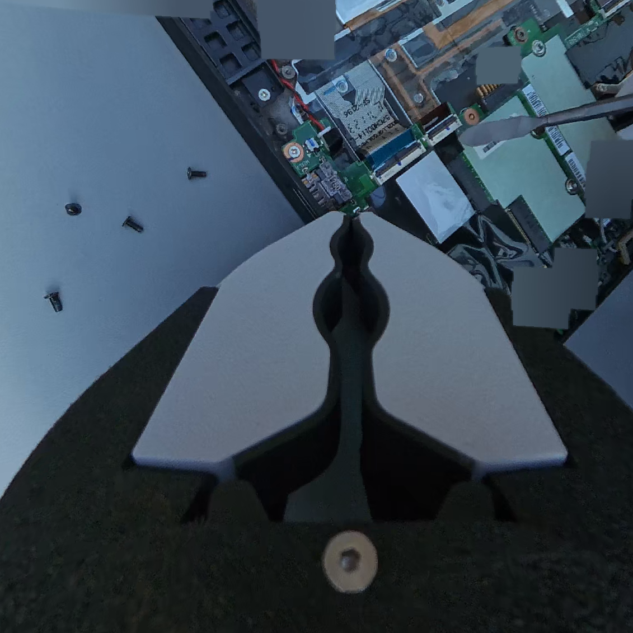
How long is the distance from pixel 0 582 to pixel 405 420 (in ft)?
0.170

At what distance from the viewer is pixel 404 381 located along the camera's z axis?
2.98 inches

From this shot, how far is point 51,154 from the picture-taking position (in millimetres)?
136

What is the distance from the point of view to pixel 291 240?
0.109 meters

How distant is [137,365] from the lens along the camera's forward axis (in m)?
0.082

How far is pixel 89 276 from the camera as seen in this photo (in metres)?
0.141

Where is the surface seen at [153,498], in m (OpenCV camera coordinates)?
(-0.021, 0.023, 0.065)

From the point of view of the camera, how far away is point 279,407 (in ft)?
0.242

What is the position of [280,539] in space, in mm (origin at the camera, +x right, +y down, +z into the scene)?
(-4, 24, 56)

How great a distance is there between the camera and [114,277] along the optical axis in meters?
0.143

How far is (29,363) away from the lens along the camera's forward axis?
14.0cm

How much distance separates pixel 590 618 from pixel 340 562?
2.6 centimetres

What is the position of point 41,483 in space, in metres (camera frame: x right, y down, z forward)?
(-0.036, 0.021, 0.067)

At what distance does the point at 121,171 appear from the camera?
0.462 ft
